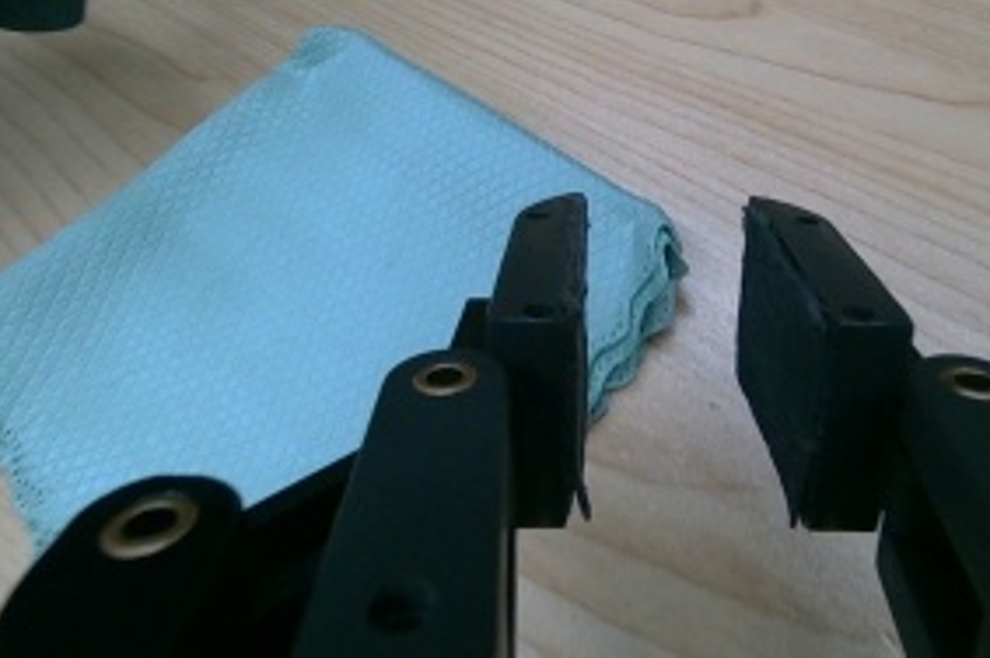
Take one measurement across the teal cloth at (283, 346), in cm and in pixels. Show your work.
Physical size ≈ 12.8 cm
Opposite edges: (30, 526), (558, 151)
Size in the image = √((558 - 30)² + (526 - 151)²) = 648 px
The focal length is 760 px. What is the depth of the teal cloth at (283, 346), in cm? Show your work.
Depth = focal length × physical size / size in the image = 760 × 12.8 / 648 = 15.0 cm
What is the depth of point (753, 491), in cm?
13.4
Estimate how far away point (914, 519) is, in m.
0.067
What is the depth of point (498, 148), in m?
0.177
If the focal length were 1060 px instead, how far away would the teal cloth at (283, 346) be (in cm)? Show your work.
Depth = focal length × physical size / size in the image = 1060 × 12.8 / 648 = 20.9 cm
